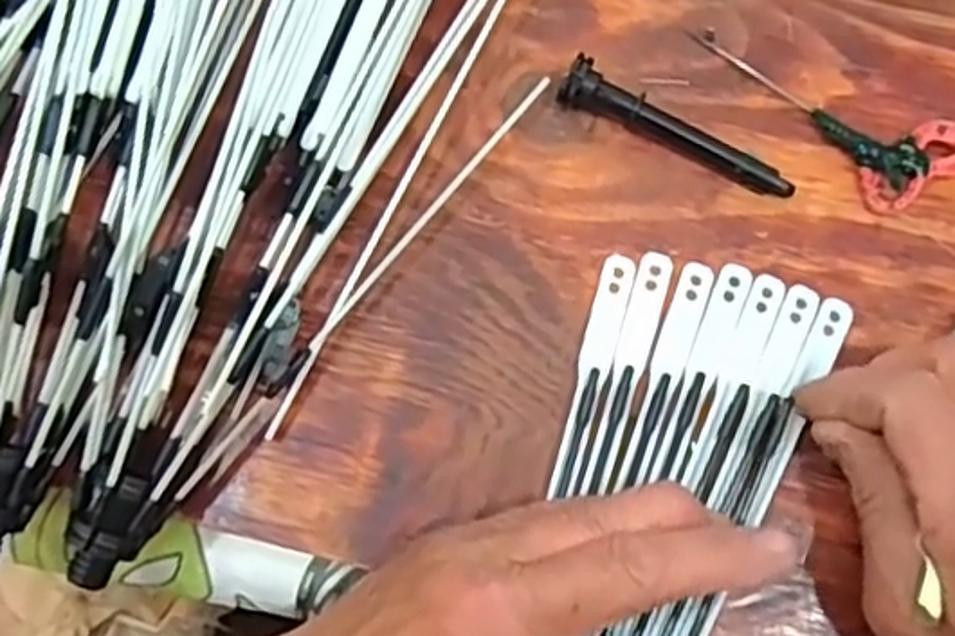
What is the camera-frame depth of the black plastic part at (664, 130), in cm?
37.9
